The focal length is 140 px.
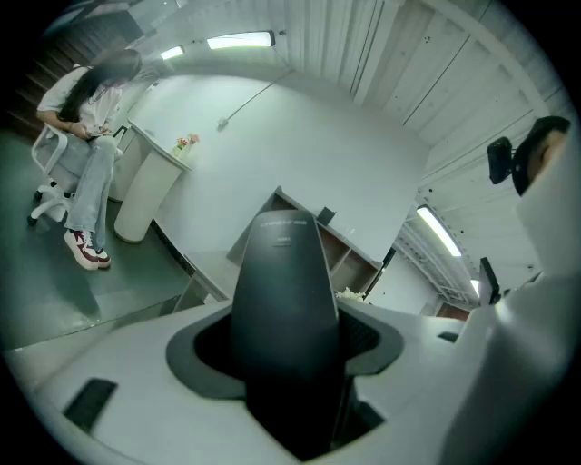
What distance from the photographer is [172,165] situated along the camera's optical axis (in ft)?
2.571

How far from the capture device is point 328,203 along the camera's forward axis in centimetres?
101.5

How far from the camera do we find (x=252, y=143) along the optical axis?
3.596 ft

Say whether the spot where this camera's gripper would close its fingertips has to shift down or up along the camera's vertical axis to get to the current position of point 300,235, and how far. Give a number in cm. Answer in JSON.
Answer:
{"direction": "up", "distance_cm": 5.1}

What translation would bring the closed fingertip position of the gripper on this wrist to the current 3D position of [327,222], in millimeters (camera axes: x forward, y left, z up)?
(768, -238, 116)

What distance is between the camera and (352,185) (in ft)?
3.329

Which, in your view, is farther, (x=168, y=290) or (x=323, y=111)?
(x=323, y=111)

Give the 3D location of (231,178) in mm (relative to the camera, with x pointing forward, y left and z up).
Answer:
(1077, 494, 463)

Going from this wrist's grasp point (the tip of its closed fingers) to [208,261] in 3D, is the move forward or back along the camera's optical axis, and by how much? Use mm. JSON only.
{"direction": "forward", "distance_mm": 557}

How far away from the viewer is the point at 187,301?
2.025 feet

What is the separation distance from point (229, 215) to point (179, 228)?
1.779 feet

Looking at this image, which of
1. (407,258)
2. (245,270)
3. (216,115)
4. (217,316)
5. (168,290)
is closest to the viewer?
(217,316)

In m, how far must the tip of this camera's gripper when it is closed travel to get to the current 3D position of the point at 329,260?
0.904

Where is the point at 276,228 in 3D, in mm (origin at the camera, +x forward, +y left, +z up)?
(112, 11, 3)

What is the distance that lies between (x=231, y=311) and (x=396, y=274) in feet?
16.541

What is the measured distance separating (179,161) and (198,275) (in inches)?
33.11

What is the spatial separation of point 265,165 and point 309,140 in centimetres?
45.1

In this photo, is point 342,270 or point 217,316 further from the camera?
point 342,270

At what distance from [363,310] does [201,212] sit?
51.50 inches

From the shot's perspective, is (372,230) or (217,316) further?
(372,230)

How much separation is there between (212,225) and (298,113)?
1328mm

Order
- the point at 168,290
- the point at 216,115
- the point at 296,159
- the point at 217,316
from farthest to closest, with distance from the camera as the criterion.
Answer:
the point at 216,115 → the point at 296,159 → the point at 168,290 → the point at 217,316

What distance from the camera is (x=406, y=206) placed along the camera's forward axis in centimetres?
98.0

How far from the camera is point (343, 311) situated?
0.271 feet

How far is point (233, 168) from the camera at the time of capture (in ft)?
3.557

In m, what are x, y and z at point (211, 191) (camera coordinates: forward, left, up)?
(1.078, 0.679, 0.362)

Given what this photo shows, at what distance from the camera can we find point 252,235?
0.366ft
